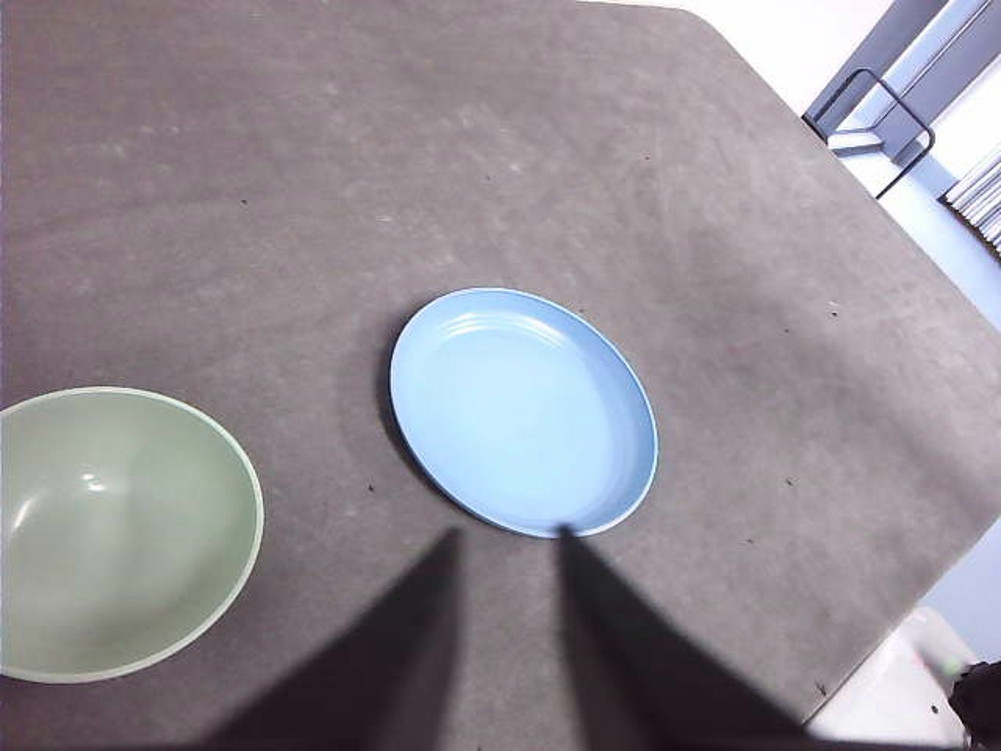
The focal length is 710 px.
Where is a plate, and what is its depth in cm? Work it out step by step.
Location: (521, 409)
Edge pixels: (419, 311), (625, 517)
Span in pixels = √((625 − 419)² + (517 − 311)²) = 291 px
Physical span ≈ 20.0 cm
Distance from the camera = focal length × physical span ÷ span in pixels = 710 × 20.0 ÷ 291 = 48.8 cm
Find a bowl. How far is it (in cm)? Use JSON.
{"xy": [113, 531], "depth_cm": 36.4}
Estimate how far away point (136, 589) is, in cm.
35.6
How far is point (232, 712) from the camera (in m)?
0.342
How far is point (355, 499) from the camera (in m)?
0.424
